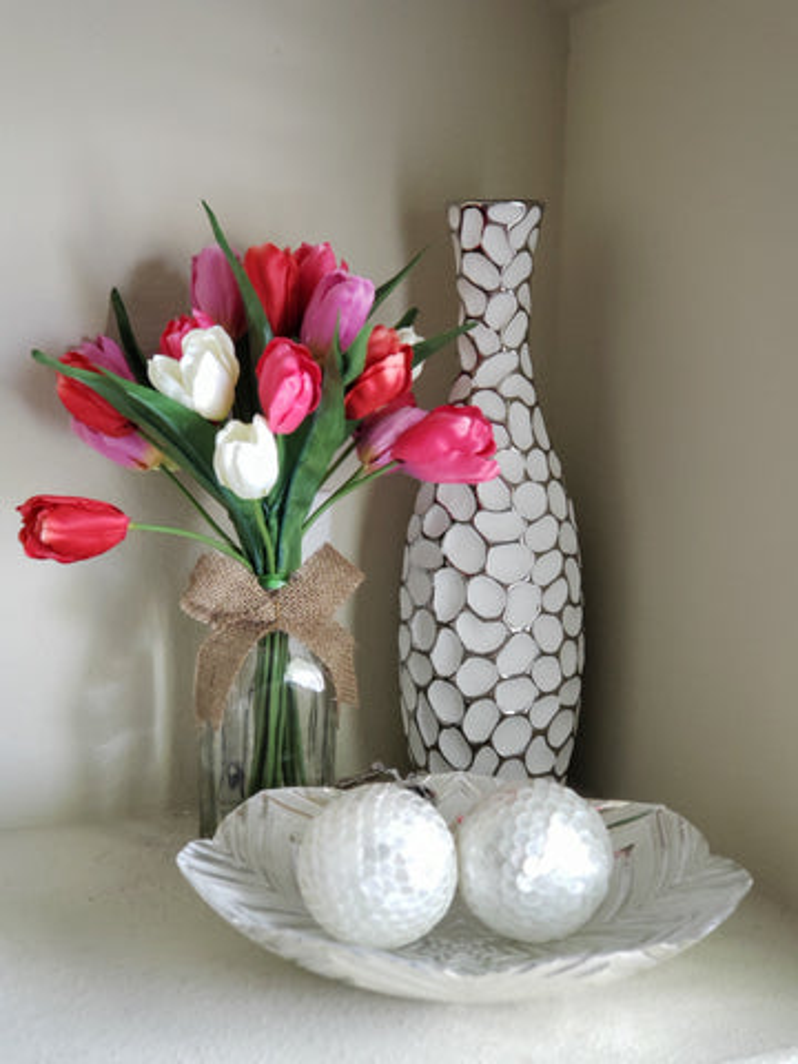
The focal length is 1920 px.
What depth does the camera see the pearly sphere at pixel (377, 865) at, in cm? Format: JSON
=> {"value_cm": 89.2}
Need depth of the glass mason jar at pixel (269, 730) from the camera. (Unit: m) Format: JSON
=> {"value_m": 1.069}
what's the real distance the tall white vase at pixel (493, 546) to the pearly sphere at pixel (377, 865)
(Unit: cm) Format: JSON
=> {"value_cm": 25.7}
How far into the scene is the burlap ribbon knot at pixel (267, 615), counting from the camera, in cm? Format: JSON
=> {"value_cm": 105.3}
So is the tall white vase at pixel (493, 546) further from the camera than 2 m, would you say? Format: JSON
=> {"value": false}
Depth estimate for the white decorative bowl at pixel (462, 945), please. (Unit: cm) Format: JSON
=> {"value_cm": 93.4}
